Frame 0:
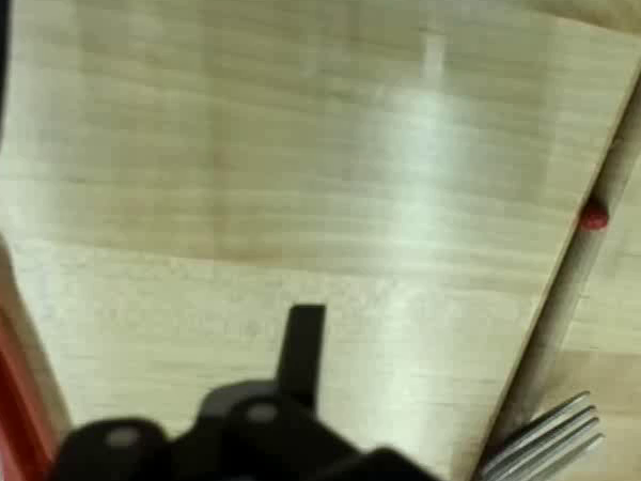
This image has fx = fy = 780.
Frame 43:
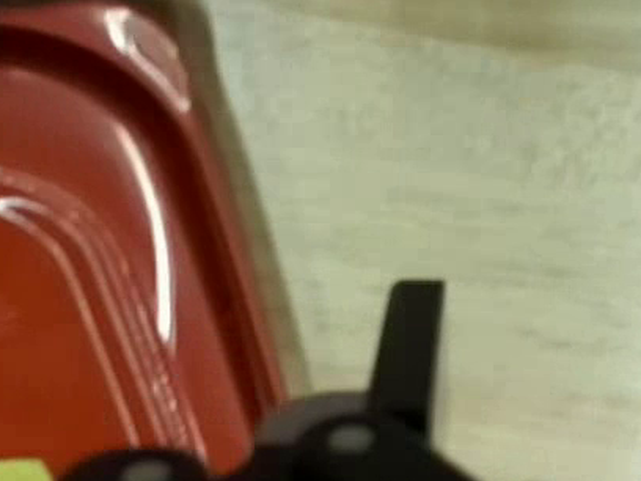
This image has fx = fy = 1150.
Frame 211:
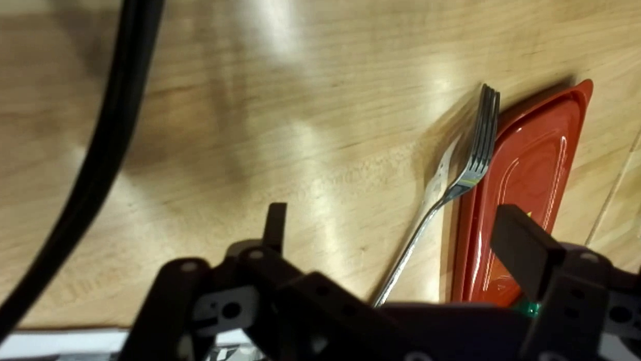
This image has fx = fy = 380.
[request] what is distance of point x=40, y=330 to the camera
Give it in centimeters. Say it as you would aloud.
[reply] sixteen centimetres
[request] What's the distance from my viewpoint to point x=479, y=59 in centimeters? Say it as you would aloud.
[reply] twenty-two centimetres
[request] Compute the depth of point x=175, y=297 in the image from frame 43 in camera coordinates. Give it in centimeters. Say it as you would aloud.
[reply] twenty-three centimetres
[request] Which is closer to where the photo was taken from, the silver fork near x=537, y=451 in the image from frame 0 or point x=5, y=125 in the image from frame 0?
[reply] point x=5, y=125 in the image from frame 0
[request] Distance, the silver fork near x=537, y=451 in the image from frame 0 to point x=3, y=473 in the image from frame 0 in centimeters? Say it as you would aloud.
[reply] sixteen centimetres
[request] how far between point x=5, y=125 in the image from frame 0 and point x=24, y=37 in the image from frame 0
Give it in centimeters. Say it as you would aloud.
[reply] two centimetres
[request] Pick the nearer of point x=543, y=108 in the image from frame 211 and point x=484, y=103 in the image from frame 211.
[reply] point x=484, y=103 in the image from frame 211
